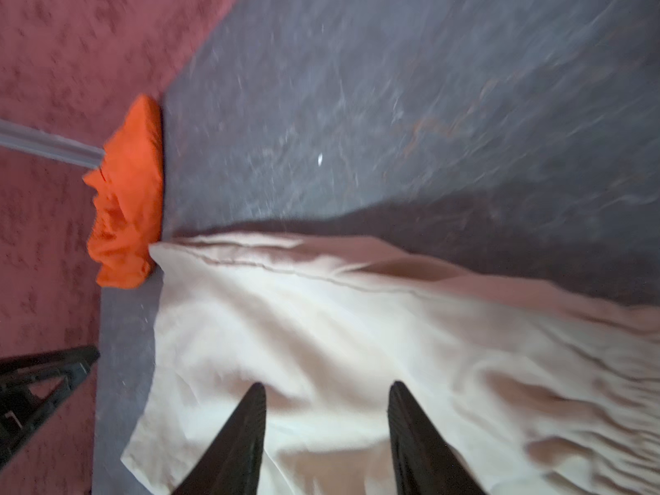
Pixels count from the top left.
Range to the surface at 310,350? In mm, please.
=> about 240 mm
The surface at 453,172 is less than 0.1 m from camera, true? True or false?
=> false
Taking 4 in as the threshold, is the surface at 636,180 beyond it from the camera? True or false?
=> true
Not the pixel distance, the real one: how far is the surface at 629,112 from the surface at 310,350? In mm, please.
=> about 243 mm
